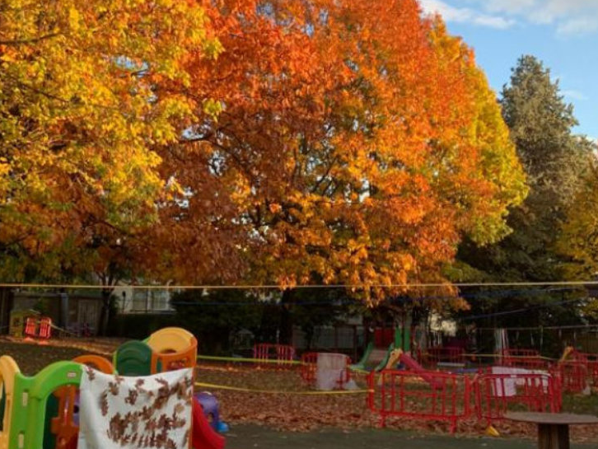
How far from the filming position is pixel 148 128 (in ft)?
29.8

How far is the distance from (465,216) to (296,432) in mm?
13099

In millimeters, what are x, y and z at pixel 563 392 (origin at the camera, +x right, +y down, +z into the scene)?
(6408, 4067, 16737)

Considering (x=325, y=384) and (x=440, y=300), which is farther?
(x=440, y=300)

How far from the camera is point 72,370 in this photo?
6579mm

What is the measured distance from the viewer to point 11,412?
6.32m

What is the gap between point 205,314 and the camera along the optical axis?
95.5 feet

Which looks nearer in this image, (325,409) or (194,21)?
(194,21)

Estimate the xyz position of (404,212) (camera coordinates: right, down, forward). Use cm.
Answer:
(303, -35, 1981)

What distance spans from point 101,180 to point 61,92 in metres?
1.84

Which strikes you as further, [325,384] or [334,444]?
[325,384]

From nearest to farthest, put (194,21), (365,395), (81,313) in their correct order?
(194,21) < (365,395) < (81,313)

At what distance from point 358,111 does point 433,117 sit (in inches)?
91.3

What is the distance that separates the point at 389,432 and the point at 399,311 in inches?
724

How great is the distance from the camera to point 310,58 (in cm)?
1632

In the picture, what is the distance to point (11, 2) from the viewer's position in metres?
7.78

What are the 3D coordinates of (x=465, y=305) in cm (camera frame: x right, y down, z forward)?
(601, 291, 2492)

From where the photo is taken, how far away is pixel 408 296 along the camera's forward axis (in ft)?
81.2

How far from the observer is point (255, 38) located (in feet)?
49.1

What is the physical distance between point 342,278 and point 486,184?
6.03m

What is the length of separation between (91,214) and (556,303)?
944 inches

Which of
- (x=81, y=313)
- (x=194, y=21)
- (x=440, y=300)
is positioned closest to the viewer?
(x=194, y=21)

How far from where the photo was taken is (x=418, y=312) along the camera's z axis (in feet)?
103
